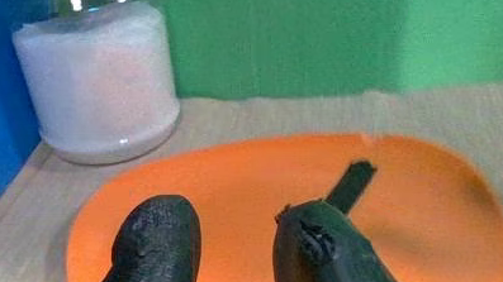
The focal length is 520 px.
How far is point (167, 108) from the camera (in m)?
0.41
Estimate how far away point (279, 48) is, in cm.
43.1
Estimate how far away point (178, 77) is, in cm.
45.9
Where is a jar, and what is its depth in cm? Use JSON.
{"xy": [86, 23], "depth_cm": 34.5}
